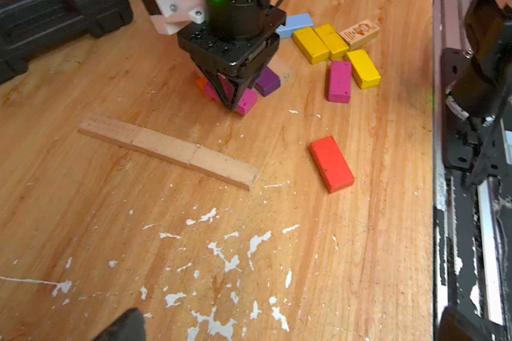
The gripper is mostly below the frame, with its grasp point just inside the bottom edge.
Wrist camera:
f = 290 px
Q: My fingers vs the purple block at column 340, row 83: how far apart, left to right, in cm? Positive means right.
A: 7
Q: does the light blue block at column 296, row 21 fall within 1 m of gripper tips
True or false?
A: True.
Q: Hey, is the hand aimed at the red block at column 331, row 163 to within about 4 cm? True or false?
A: False.
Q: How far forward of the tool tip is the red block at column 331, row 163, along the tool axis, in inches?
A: 9
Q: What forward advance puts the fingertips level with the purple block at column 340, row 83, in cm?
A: 33
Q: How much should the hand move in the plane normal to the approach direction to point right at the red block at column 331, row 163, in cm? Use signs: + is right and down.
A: 5, 7
